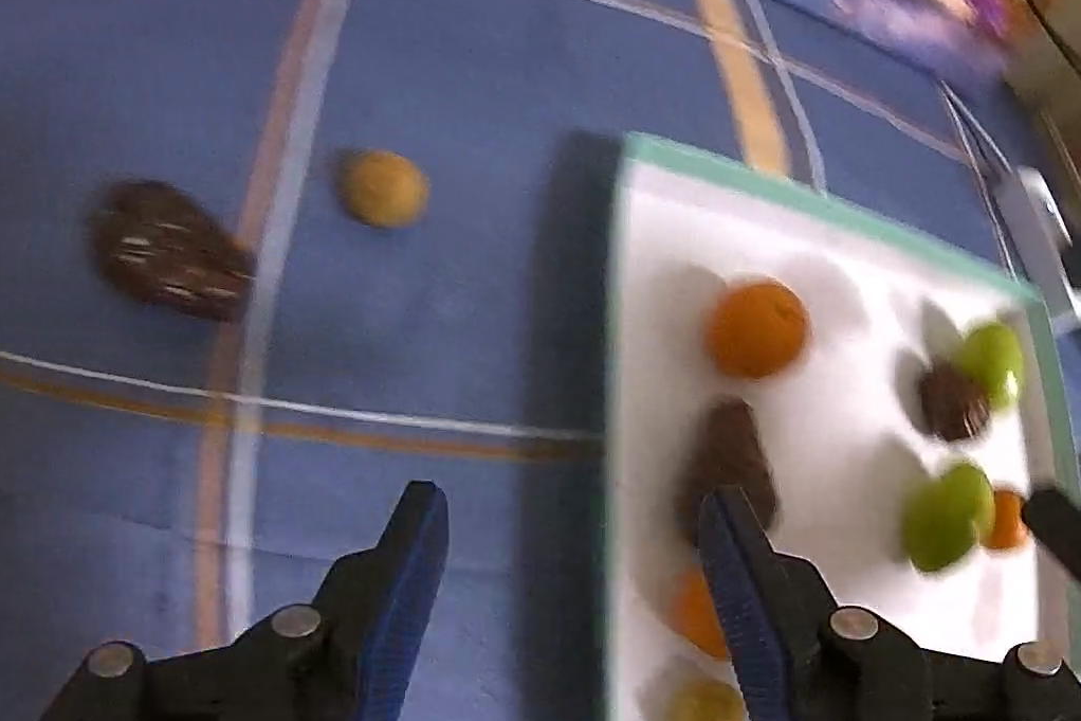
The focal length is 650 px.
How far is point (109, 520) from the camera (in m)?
0.15
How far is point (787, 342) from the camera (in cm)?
21.9
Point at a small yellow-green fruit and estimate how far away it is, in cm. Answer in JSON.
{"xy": [383, 190], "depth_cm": 20.1}
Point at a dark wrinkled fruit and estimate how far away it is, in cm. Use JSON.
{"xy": [160, 247], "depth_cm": 15.9}
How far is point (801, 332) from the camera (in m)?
0.22
